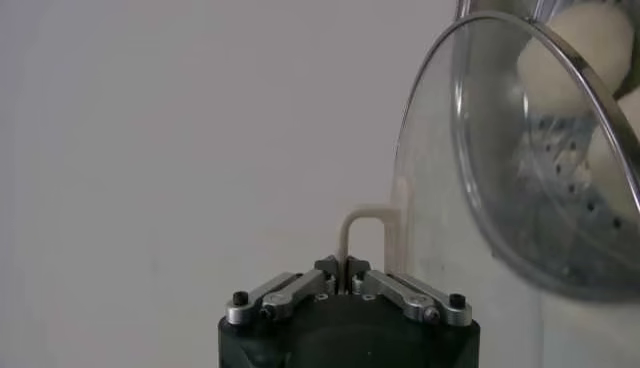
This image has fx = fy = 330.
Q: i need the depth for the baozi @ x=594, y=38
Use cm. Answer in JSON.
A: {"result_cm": 20.4}
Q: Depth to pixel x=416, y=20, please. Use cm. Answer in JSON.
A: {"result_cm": 48.0}
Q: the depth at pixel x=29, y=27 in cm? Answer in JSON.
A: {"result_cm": 51.2}
